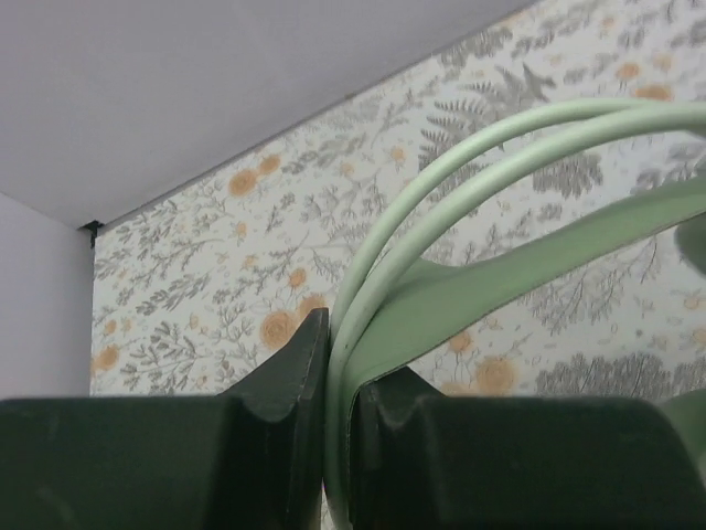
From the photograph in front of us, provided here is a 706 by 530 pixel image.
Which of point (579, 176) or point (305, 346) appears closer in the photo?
point (305, 346)

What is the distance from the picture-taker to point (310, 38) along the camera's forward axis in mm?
473

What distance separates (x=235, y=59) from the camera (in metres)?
0.474

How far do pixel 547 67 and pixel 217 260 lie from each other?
402mm

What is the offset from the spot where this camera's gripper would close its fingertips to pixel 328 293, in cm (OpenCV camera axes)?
(-1.4, 0.5, 27.1)

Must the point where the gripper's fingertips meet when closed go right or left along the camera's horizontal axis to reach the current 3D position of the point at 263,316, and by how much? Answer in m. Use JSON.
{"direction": "left", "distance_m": 0.081}

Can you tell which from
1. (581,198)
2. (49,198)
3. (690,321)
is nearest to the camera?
(690,321)

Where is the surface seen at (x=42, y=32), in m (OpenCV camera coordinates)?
(-0.288, -0.225, 0.408)

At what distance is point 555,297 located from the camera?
13.44 inches

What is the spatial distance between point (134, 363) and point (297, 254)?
0.223 metres

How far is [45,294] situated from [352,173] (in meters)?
0.409

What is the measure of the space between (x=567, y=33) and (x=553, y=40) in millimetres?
15

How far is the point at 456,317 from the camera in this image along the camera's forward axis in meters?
0.092

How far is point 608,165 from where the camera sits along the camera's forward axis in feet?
1.205

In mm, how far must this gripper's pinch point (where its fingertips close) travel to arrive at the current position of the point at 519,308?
245

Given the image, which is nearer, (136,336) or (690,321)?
(690,321)

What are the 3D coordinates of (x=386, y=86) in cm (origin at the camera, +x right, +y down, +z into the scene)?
(4.9, -21.2, 50.2)

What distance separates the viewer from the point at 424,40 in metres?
0.504

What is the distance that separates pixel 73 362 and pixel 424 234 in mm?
568

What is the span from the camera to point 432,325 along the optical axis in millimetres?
93

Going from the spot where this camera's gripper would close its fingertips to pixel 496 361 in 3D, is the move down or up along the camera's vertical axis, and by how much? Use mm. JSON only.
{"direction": "down", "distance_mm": 55}

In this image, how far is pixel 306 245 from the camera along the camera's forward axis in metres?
0.454

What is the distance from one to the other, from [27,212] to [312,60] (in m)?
0.421

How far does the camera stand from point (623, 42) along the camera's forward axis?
1.342 feet

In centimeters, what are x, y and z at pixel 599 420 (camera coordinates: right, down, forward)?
(2.0, 1.2, 3.3)

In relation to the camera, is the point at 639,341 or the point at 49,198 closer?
the point at 639,341

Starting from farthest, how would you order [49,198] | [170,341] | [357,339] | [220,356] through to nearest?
[49,198] > [170,341] > [220,356] > [357,339]
